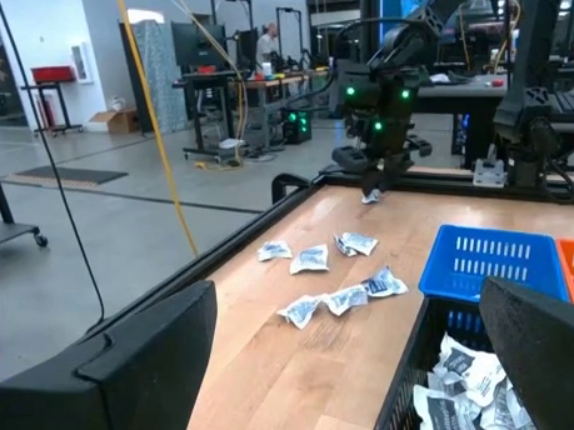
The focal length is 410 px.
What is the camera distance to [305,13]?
4.21m

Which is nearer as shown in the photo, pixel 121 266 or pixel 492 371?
pixel 492 371

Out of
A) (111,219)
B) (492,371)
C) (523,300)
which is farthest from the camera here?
(111,219)

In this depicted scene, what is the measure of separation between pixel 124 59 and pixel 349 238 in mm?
5039

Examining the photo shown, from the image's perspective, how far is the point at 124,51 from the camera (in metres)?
4.79

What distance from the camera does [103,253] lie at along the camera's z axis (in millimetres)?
2217

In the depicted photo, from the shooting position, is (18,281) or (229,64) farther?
(229,64)

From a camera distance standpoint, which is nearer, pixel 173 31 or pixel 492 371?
pixel 492 371

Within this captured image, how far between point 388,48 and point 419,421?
0.49 metres

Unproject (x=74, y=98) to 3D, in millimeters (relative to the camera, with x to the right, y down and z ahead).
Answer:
(-2419, -1333, 4746)

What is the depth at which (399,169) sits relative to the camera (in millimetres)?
678

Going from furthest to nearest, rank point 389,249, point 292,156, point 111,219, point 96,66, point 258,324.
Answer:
point 96,66 → point 292,156 → point 111,219 → point 389,249 → point 258,324

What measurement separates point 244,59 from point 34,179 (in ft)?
7.15

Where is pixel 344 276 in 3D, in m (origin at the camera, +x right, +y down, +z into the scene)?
(0.071, 0.075, 0.489)

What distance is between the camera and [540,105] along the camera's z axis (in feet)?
2.00

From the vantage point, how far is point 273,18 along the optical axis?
14.077 ft

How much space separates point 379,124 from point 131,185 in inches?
115.03

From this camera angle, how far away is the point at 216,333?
40.7 centimetres

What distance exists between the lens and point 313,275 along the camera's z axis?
0.49m

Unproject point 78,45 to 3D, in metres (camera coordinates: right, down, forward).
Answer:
(-2.238, -1.821, 4.472)

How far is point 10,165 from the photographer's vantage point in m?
4.00

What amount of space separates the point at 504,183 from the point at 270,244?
1.450 feet

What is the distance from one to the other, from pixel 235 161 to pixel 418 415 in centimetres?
352.9
